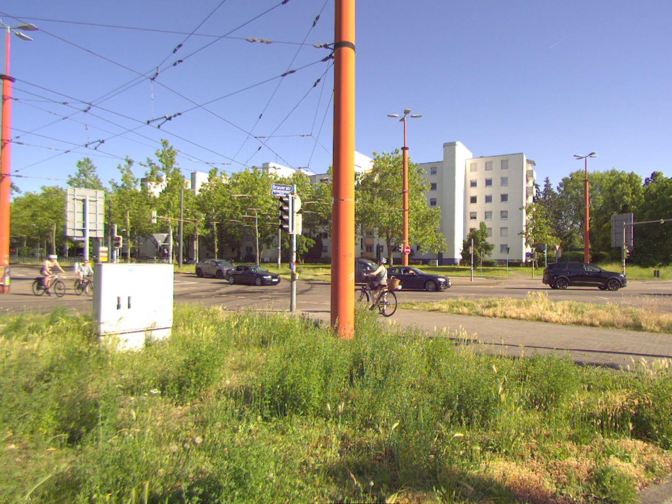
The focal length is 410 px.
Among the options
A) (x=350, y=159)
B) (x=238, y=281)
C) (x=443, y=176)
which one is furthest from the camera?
(x=443, y=176)

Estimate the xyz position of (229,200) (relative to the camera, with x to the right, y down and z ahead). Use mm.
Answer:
(-15739, -7407, 63206)

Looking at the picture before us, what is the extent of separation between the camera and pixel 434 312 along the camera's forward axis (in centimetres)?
1197

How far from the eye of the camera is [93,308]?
22.5 feet

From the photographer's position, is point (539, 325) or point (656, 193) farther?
point (656, 193)

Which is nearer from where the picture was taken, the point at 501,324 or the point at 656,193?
the point at 501,324

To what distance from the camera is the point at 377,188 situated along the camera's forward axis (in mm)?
54801

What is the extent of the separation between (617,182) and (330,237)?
82.3m

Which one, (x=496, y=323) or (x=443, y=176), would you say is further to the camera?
(x=443, y=176)

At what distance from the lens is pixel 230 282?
28.2 meters

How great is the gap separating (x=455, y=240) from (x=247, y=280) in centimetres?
4816

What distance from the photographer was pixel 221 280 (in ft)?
101

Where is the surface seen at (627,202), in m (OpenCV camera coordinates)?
(43.92, -7.14, 59.35)

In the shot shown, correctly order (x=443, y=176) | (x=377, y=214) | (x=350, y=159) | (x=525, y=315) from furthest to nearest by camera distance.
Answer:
(x=443, y=176) → (x=377, y=214) → (x=525, y=315) → (x=350, y=159)

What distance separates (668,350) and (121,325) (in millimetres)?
9105

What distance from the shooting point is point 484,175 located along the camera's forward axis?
7066cm

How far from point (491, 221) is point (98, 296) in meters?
70.3

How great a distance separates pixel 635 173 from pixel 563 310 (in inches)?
3132

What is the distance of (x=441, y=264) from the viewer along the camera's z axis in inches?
2463

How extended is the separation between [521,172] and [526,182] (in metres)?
6.64

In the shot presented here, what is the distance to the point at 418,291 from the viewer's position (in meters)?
19.6

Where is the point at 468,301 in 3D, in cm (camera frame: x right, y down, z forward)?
(429, 155, 1310)

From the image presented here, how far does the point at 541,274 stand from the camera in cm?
2422
